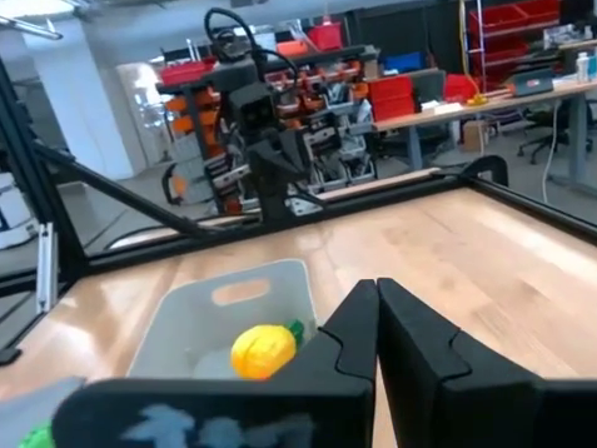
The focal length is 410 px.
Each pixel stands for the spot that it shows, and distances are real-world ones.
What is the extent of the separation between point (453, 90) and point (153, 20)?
11.788ft

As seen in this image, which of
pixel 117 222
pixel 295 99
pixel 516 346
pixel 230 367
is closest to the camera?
pixel 516 346

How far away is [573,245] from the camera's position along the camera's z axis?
0.457 meters

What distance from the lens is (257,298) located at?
413 millimetres

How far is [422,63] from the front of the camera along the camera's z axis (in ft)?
11.350

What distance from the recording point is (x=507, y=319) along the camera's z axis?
0.363 metres

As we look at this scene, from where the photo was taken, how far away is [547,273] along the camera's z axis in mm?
418

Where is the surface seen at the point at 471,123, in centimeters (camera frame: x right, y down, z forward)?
(143.4, -83.6, 324.8)

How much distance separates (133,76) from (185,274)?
4.728 m

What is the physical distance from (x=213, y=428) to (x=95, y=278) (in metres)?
0.753

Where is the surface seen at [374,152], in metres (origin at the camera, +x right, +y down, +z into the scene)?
(0.414, -0.387, 2.161)

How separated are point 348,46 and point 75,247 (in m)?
1.755

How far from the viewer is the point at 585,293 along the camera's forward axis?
372mm

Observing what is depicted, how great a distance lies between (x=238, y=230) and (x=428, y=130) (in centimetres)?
235.4

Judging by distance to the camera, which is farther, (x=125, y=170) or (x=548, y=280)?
(x=125, y=170)

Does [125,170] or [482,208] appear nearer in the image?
[482,208]

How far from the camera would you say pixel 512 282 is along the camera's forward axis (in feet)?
1.374

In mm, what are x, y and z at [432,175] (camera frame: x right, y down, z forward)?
(261, -94, 769)

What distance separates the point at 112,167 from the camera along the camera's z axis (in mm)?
4836

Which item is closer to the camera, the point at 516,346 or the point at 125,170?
the point at 516,346

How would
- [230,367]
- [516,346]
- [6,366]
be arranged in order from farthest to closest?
[6,366] > [230,367] > [516,346]

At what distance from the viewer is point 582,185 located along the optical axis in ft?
8.202

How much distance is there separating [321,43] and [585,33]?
2.718 m
